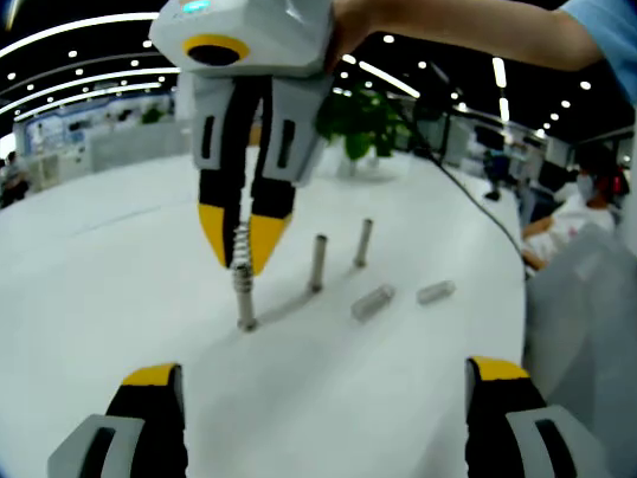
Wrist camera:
**Measure the straight-line distance from pixel 283,443 to pixel 332,212. Measure in cm. Round it. Tell me briefly.**
Estimated: 38 cm.

**Say the depth of pixel 332,212. Measure in cm. Round it. Tell me briefly.**
Around 45 cm.

**Tell me which of pixel 499,238 and pixel 266,217 is more distant from the lens. Answer in a sentence.**
Pixel 499,238 lies farther out.

**How much further away from here is pixel 414,169 than pixel 283,443 in cm? Round it. Tell me briefly.**
Roughly 102 cm farther from the camera.

**Which one's further back, pixel 529,168 or pixel 398,186? Answer in a sentence.**
Pixel 529,168 is further away.

**How far does pixel 529,168 sit from pixel 398,186 in cm? Round it. Tell me briefly.**
About 521 cm apart.

